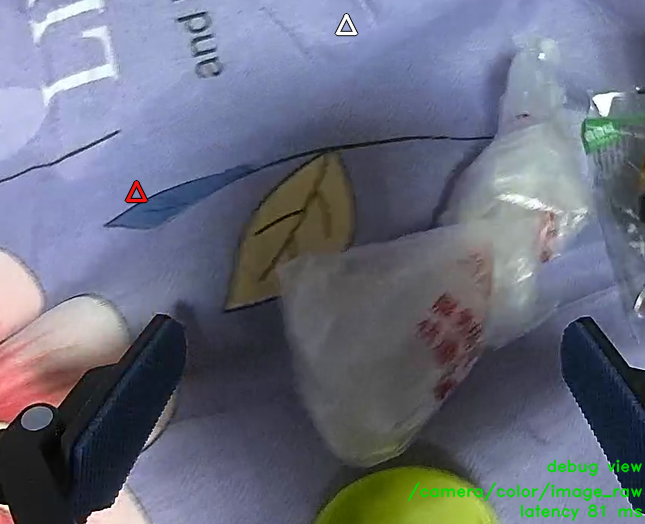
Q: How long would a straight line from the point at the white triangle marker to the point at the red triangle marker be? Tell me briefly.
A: Around 11.1cm, point to point.
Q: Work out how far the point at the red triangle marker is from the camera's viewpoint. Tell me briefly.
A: Looks like 16.3cm.
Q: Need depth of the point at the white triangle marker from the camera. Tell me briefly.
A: I'd estimate 18.2cm.
